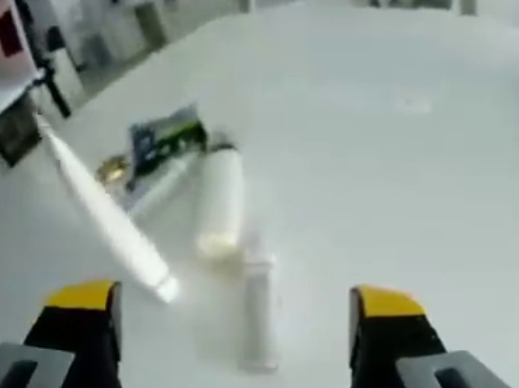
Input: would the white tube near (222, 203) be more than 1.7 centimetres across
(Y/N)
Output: Y
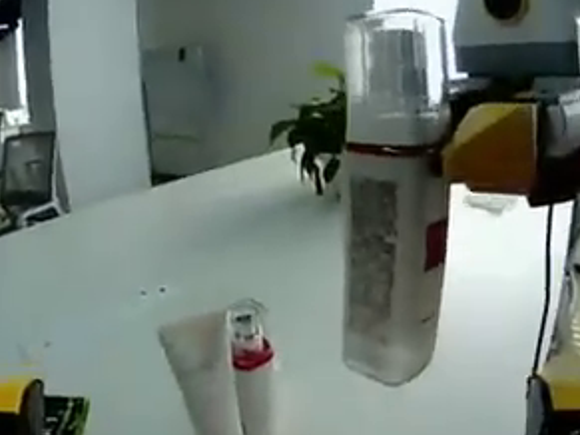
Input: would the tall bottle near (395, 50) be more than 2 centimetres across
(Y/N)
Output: Y
